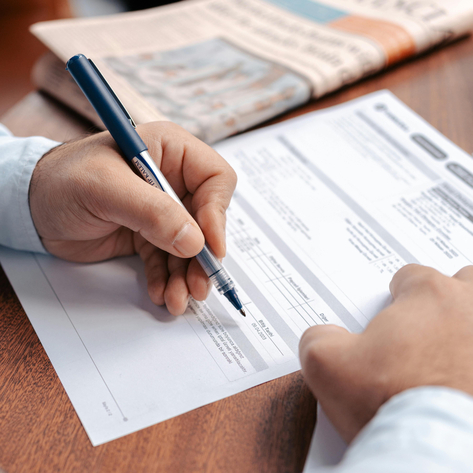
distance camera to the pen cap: 0.307 meters.
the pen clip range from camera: 0.313 meters.
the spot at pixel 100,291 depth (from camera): 0.314 meters.
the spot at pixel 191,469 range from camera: 0.250 meters.
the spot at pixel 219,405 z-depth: 0.269 meters.
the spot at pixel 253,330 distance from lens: 0.295 meters.
